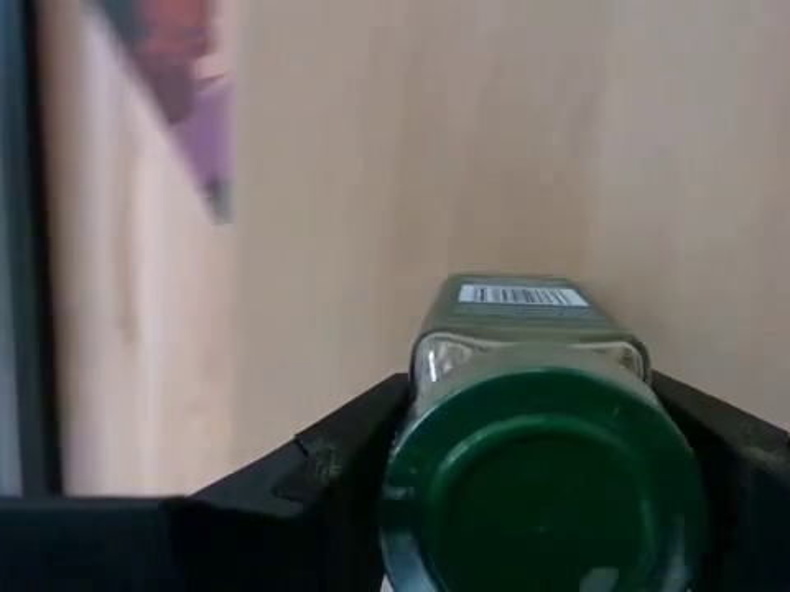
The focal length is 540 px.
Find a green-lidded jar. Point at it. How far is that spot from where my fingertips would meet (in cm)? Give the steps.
Where the fingertips would meet: at (526, 393), depth ≈ 11.0 cm
Green-lidded jar: at (545, 495), depth ≈ 6.7 cm
Forward = object depth - fingertip depth = 6.7 - 11.0 = -4.3 cm
Right of the fingertips ≈ -0.2 cm
Down from the fingertips ≈ 0.6 cm
Total distance = sqrt(forward^2 + right^2 + down^2) = sqrt((-4.3)^2 + (-0.2)^2 + 0.6^2) = 4.3 cm
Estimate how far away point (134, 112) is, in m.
0.322
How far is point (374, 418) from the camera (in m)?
0.081
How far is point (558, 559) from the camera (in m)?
0.068
